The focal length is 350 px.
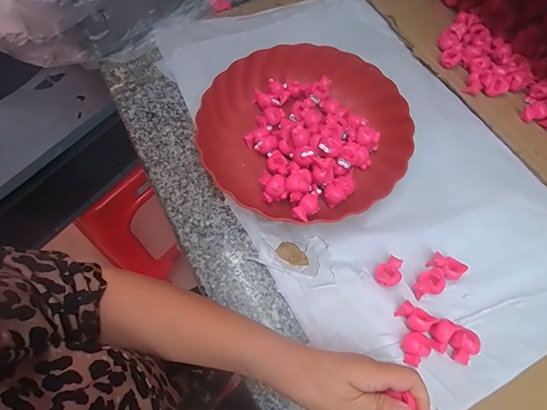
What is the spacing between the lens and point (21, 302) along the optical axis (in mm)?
238

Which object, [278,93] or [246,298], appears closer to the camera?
[246,298]

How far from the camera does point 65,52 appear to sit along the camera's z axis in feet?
1.661

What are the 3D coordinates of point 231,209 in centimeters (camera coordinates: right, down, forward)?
(-5.0, 0.6, 41.1)

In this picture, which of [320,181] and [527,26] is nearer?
[320,181]

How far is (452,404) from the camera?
31.9 cm

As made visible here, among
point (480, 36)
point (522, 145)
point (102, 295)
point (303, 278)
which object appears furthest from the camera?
point (480, 36)

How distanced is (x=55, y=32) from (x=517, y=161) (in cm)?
61.8

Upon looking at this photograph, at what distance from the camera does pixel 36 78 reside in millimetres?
777

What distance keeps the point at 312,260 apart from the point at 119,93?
1.163 feet

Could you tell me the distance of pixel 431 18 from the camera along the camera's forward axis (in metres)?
0.518

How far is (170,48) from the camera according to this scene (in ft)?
1.658

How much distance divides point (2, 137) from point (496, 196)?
97.5 centimetres

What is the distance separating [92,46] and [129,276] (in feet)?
1.111

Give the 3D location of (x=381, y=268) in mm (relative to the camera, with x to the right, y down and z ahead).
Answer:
(114, 67, 367)

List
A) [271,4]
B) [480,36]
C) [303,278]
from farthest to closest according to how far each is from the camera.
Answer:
[271,4] → [480,36] → [303,278]

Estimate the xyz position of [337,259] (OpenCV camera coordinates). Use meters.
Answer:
(0.070, 0.059, 0.380)

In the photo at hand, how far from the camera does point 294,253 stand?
0.388 meters

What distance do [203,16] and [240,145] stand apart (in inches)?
9.05

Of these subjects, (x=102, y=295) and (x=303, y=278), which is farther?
(x=303, y=278)

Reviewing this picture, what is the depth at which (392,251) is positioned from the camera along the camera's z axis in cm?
38.1

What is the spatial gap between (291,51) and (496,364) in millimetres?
425

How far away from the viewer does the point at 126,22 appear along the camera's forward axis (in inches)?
18.95
